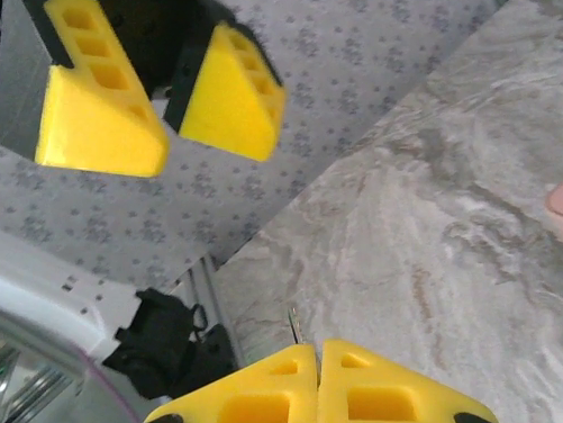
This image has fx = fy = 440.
Q: Point (288, 167) is how far from the camera?
A: I'd estimate 0.786 m.
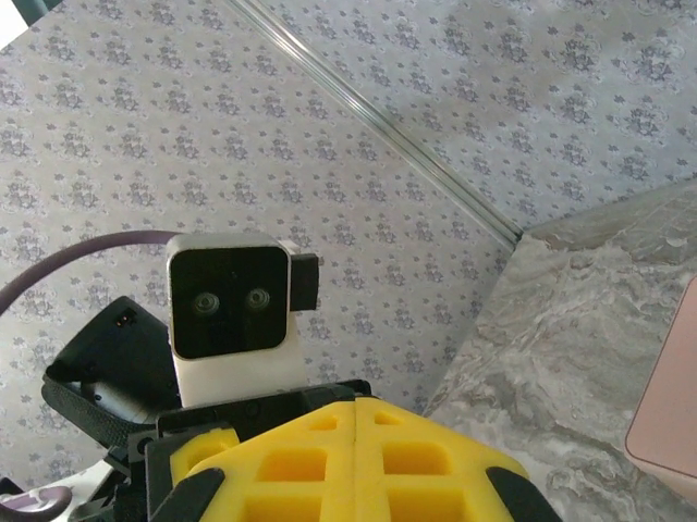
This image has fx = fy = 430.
Q: Point (642, 452) is how far from the camera?
A: I'd estimate 0.304 m.
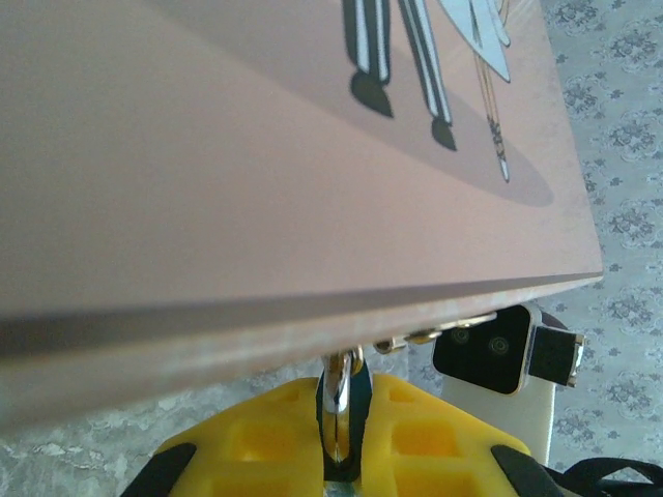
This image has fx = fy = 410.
Q: Point (604, 356) is how far from the camera?
A: I'd estimate 0.530 m.
